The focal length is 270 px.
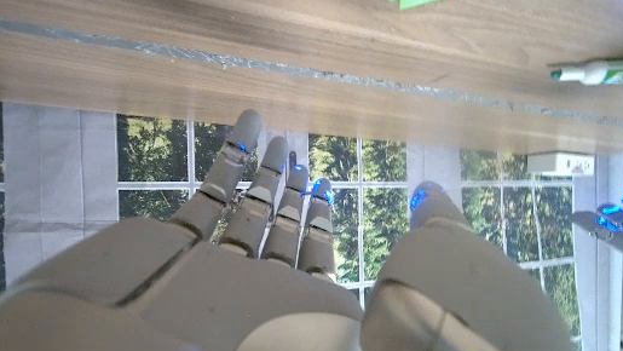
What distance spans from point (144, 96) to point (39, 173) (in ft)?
0.781

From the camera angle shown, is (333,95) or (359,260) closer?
(333,95)

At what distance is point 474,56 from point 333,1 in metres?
0.137

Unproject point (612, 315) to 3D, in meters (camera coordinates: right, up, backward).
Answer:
(0.865, -0.372, -0.744)

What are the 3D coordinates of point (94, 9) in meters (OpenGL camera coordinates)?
(-0.146, 0.103, -0.193)

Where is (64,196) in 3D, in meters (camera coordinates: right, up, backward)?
(-0.395, -0.033, -0.435)

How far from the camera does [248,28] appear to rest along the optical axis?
0.680 feet

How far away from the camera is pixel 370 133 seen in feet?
1.743

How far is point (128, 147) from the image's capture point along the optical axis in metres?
0.463

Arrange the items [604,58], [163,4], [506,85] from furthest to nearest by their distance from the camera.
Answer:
[506,85], [604,58], [163,4]

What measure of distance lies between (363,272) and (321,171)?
0.219m

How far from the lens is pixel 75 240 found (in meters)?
0.435

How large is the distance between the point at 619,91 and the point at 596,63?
108 millimetres

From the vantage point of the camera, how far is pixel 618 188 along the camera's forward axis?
2.515ft

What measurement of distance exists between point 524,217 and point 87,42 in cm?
88.9

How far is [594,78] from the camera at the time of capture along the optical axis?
237 millimetres

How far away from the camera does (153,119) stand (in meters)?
0.475

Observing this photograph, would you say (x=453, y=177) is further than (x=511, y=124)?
Yes

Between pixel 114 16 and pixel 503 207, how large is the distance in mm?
801

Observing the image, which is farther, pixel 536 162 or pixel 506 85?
pixel 536 162

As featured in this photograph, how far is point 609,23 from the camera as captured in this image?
18.8 cm

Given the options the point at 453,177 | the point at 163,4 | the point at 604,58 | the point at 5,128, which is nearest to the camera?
the point at 163,4

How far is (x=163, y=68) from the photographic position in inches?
10.92
